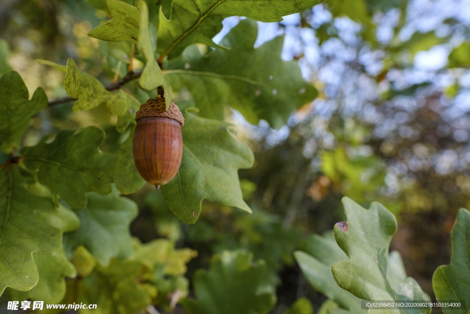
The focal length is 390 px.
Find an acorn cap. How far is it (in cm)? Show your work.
Position in the image: (159, 110)
Endpoints: (140, 107), (182, 115)
Apparent size = √((182 − 140)² + (115 − 107)²) = 43 px
True size ≈ 1.3 cm
Depth = focal length × true size ÷ apparent size = 390 × 1.3 ÷ 43 = 11.8 cm
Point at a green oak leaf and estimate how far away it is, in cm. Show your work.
Position in the image: (242, 79)
Endpoints: (165, 65), (316, 92)
Apparent size = √((316 − 165)² + (92 − 65)²) = 153 px
True size ≈ 6.6 cm
Depth = focal length × true size ÷ apparent size = 390 × 6.6 ÷ 153 = 16.8 cm
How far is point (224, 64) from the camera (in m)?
0.163
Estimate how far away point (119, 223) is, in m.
0.192
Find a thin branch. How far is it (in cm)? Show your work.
Position in the image: (108, 87)
Endpoints: (48, 105), (141, 74)
Apparent size = √((141 − 48)² + (105 − 74)²) = 98 px
True size ≈ 3.6 cm
Depth = focal length × true size ÷ apparent size = 390 × 3.6 ÷ 98 = 14.3 cm
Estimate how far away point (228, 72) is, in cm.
16.5
